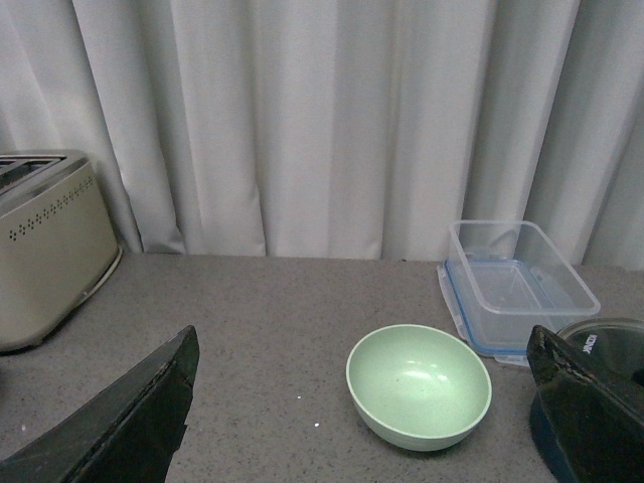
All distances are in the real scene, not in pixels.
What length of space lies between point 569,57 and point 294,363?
1.739ft

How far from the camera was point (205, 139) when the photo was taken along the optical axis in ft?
1.879

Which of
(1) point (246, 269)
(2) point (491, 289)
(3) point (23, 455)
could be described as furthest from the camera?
(1) point (246, 269)

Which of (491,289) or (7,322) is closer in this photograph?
(7,322)

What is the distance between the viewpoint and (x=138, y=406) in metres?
0.073

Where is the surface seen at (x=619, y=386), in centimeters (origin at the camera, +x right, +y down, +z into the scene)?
(5.6, 2.7, 7.5)

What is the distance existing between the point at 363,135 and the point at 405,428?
0.379 meters

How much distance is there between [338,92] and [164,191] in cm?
31.2

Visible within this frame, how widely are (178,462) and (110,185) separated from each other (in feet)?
1.477

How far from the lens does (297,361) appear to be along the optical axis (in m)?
0.470

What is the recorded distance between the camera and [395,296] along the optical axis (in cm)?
57.7

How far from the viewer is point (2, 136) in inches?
24.26

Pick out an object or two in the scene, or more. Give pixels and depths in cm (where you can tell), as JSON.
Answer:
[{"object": "green bowl", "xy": [418, 385], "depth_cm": 42.9}, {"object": "clear plastic container", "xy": [514, 287]}, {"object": "dark round lid", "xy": [615, 347], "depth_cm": 39.4}]

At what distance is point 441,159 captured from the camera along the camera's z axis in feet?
1.899

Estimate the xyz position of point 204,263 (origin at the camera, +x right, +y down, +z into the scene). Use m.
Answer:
(-0.194, 0.028, 0.658)

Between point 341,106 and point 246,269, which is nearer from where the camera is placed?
point 341,106

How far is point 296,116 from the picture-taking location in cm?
55.2

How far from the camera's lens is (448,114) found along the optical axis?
21.44 inches
